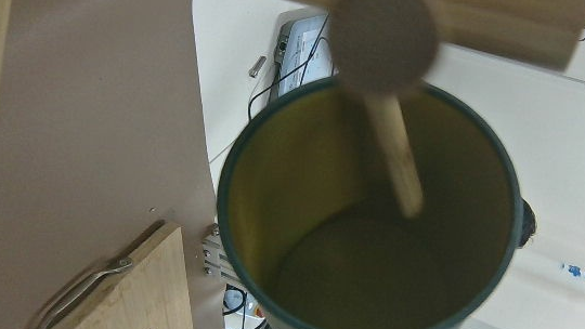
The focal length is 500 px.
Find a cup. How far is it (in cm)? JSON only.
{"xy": [361, 287], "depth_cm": 17.5}
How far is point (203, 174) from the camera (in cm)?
54.6
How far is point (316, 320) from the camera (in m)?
0.17
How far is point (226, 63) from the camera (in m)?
0.71
